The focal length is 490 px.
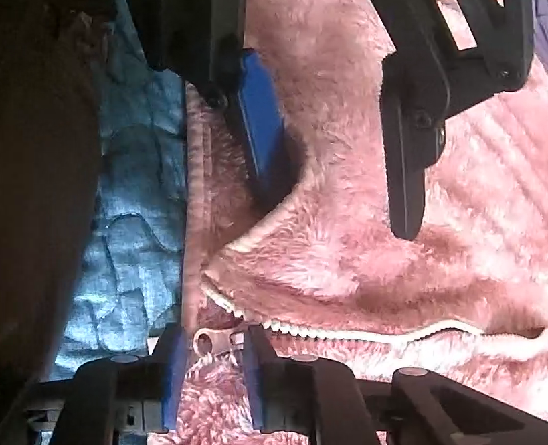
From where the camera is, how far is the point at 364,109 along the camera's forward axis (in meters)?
0.224

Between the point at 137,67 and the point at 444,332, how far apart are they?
0.188 m

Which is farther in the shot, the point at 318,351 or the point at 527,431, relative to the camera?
the point at 318,351

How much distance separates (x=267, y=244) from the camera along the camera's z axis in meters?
0.183

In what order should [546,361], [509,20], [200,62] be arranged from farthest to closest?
[546,361], [200,62], [509,20]

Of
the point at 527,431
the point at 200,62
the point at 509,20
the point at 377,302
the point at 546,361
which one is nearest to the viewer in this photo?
the point at 527,431

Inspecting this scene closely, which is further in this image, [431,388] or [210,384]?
[210,384]

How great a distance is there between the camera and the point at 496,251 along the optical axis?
279 mm

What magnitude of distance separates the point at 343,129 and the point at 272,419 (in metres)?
0.147

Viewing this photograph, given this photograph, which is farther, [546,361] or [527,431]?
[546,361]

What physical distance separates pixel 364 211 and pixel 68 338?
5.19 inches

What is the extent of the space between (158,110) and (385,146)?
0.101 metres

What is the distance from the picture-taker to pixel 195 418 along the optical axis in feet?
0.539

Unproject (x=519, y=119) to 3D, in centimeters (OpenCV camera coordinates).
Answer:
(21.4, -8.7, 38.3)

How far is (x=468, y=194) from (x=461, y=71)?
6.83 inches

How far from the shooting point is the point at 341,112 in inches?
8.49

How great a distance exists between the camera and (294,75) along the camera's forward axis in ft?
0.699

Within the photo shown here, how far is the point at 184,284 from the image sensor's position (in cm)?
17.8

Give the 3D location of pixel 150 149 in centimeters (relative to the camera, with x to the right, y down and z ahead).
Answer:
(-5.0, -3.0, 19.5)

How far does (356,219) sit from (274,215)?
42mm

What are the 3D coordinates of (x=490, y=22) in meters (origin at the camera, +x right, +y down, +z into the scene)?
(0.055, -0.049, 0.107)

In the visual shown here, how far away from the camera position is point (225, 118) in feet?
0.617

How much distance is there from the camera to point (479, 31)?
0.110 metres
